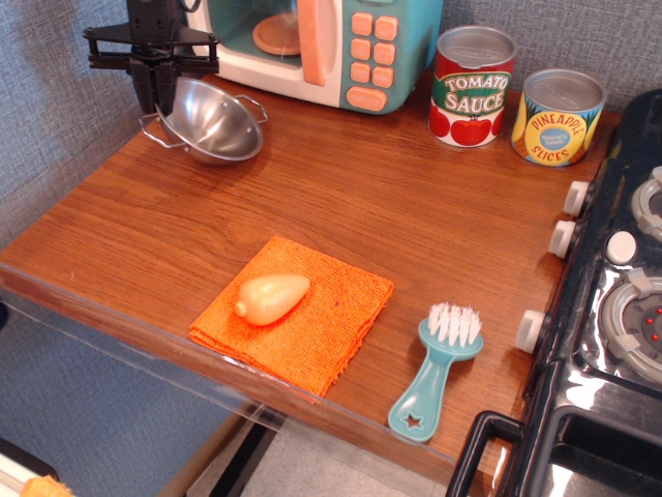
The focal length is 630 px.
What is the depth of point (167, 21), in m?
0.475
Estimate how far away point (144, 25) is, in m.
0.474
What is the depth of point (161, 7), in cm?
46.6
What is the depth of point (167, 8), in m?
0.472
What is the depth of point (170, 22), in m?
0.490
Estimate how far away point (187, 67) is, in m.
0.508
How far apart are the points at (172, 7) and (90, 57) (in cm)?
7.6
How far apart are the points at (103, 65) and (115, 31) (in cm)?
2.9
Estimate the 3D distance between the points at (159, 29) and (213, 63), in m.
0.049
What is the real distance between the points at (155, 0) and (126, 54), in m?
0.060
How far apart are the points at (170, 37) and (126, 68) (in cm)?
4.5
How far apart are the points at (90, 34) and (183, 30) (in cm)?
7.0
